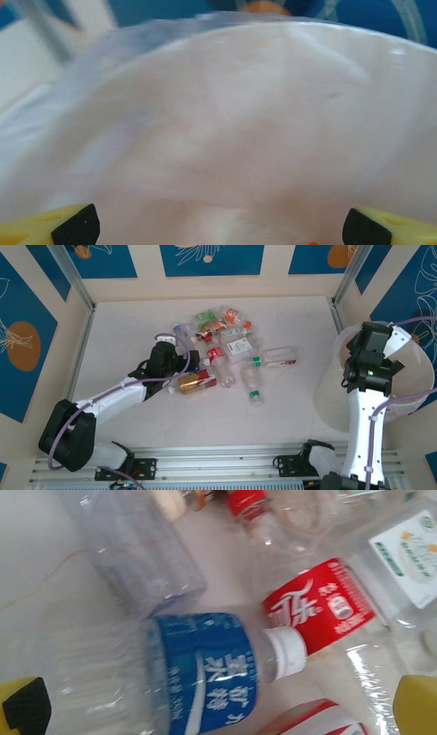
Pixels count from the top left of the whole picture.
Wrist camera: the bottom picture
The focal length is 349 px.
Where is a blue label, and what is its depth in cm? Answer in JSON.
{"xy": [201, 671], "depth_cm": 16.6}
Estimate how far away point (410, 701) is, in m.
0.087
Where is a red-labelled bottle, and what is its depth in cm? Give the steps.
Pixel: (320, 605)
Endpoints: (305, 642), (366, 598)
Apparent span = √((366 − 305)² + (642 − 598)²) = 75 px
True span ≈ 4.9 cm
Distance from the camera = focal length × true span / apparent span = 349 × 4.9 / 75 = 22.8 cm
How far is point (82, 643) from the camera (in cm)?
21.4
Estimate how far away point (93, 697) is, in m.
0.202
